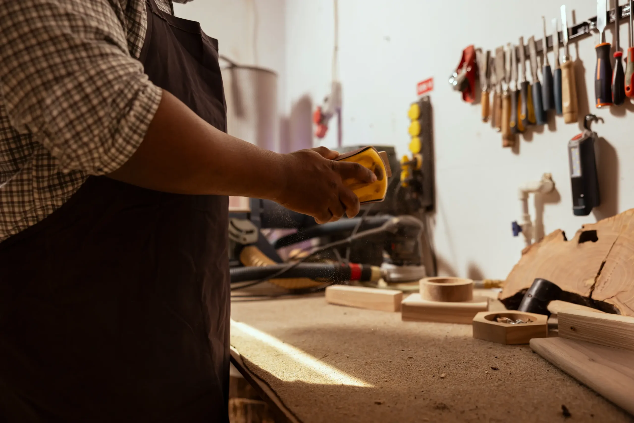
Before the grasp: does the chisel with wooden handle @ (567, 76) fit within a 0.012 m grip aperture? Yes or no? no
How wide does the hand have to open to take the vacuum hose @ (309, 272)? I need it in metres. 0.04 m
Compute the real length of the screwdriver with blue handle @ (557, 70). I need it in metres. 0.22 m
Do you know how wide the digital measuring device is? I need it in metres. 0.06 m
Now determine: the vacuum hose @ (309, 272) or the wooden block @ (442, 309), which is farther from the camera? the vacuum hose
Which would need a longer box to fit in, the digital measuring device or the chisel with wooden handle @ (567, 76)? the chisel with wooden handle
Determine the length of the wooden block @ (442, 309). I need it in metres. 0.18 m
